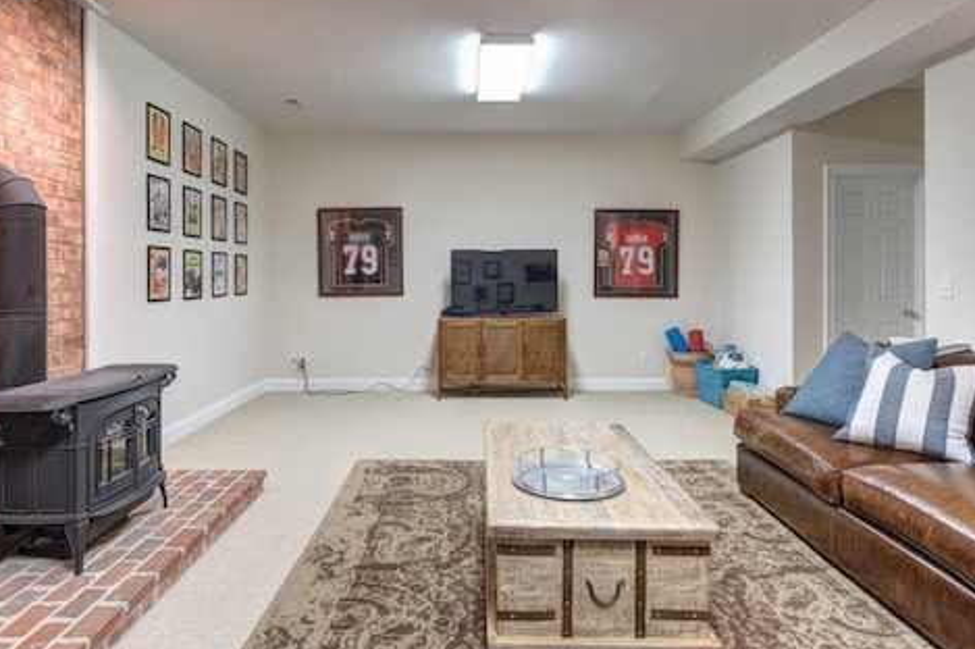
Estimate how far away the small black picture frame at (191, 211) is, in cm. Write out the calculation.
Edges: (192, 187), (192, 237)
True size ≈ 36.7 cm
Size in pixels = 237 - 187 = 50 px
Focal length ≈ 610 px
Distance = focal length × true size / size in pixels = 610 × 36.7 / 50 = 447.7 cm
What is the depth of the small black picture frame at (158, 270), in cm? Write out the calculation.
Edges: (159, 246), (158, 302)
True size ≈ 36.5 cm
Size in pixels = √((159 - 158)² + (302 - 246)²) = 56 px
Distance = focal length × true size / size in pixels = 610 × 36.5 / 56 = 397.6 cm
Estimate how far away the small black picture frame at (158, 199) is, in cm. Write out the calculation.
Edges: (158, 176), (158, 232)
True size ≈ 36.4 cm
Size in pixels = 232 - 176 = 56 px
Distance = focal length × true size / size in pixels = 610 × 36.4 / 56 = 396.5 cm
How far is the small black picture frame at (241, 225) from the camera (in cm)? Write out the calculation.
Edges: (241, 201), (241, 245)
True size ≈ 39.0 cm
Size in pixels = 245 - 201 = 44 px
Distance = focal length × true size / size in pixels = 610 × 39.0 / 44 = 540.7 cm
